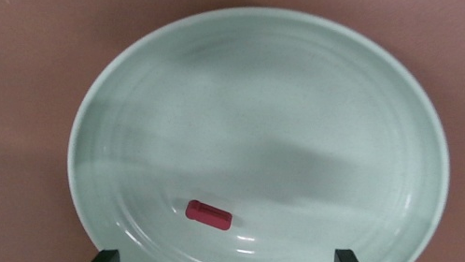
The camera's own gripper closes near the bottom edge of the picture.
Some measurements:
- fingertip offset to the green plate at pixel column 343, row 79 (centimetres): right by 5.7 / up by 8.1 / forward by 2.7
